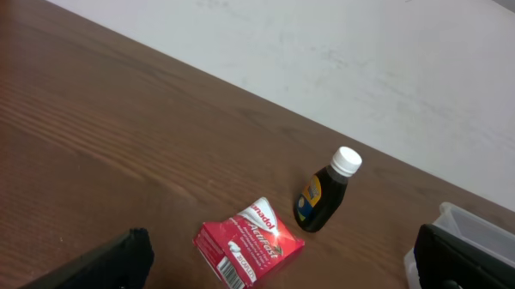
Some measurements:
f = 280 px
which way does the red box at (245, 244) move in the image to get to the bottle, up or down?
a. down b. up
b.

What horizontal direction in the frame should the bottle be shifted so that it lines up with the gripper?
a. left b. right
a.

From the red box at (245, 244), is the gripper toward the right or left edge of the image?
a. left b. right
b.

